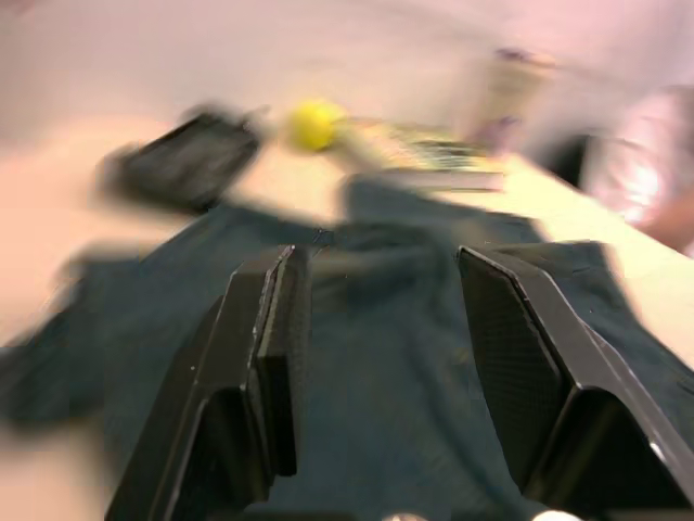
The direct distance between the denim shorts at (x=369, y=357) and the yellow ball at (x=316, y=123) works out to three hundred seventy-nine millimetres.
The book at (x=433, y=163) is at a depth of five hundred eighty-five millimetres.
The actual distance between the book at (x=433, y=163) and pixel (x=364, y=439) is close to four hundred thirty-eight millimetres.
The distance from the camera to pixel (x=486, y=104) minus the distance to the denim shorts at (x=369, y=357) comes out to four hundred twenty millimetres.
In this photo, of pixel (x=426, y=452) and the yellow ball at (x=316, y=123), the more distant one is the yellow ball at (x=316, y=123).
